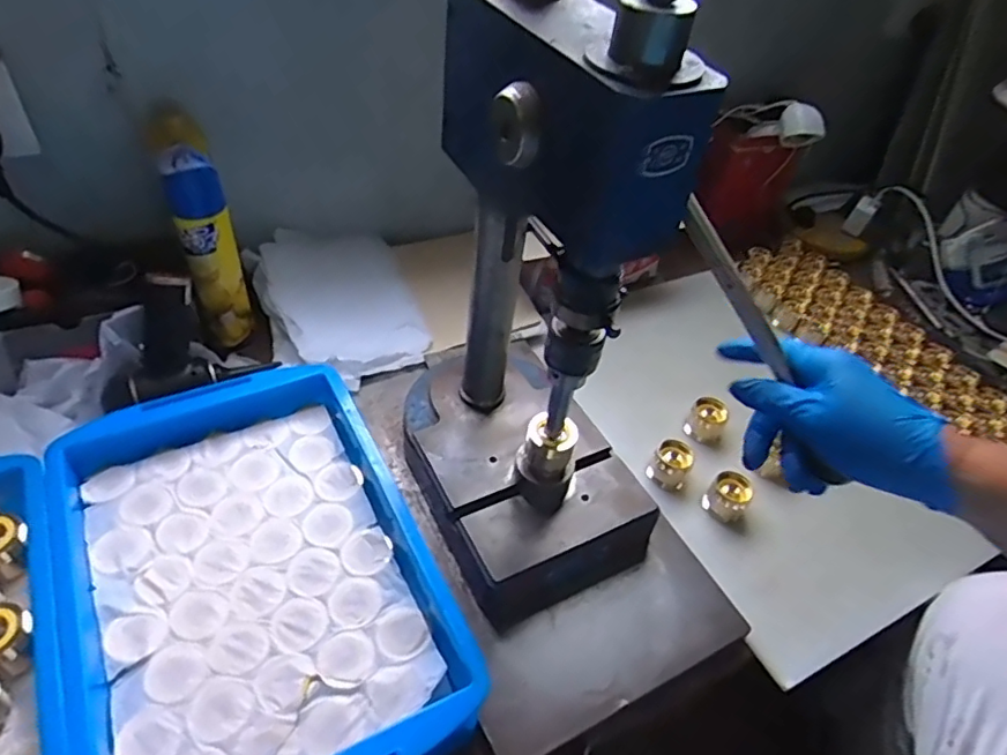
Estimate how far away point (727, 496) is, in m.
0.636
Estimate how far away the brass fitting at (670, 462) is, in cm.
67.6
